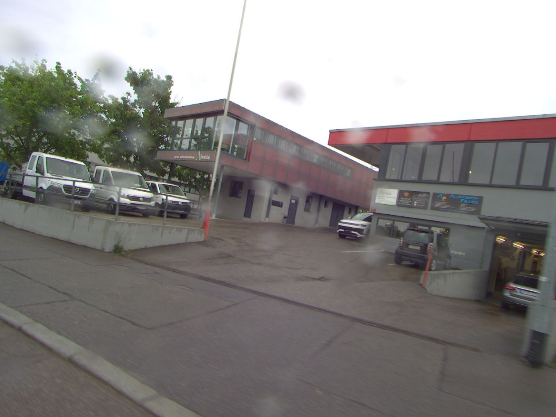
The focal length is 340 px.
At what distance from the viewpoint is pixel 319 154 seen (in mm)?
27400

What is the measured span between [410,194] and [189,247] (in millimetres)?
11836

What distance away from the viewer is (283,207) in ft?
84.8

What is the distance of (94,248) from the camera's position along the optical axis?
8.52m

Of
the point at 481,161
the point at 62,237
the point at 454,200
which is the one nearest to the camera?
the point at 62,237

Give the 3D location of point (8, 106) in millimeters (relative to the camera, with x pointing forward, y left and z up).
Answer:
(16877, 12889, 4682)

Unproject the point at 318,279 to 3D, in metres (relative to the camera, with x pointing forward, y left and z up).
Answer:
(8.22, -0.98, -1.66)

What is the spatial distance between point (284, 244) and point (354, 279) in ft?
17.7

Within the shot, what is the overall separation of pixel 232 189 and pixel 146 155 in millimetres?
8025

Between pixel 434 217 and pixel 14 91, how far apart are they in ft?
70.7

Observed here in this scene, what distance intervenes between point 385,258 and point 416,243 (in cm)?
211

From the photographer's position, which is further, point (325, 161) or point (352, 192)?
point (352, 192)

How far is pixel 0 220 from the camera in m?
11.4

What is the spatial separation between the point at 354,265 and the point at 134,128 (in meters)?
25.7

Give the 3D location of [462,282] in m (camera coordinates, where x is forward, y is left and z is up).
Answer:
(12.05, -6.60, -2.55)

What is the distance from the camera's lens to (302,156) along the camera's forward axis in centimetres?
2578

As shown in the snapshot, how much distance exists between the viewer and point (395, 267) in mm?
13001

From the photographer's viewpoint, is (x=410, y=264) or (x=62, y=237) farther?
(x=410, y=264)

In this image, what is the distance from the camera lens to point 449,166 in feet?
68.0

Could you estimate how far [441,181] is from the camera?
17.5 meters

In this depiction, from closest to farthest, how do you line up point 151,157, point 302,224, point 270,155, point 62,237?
1. point 62,237
2. point 270,155
3. point 302,224
4. point 151,157

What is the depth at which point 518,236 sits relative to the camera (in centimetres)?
1365

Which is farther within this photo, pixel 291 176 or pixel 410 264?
pixel 291 176
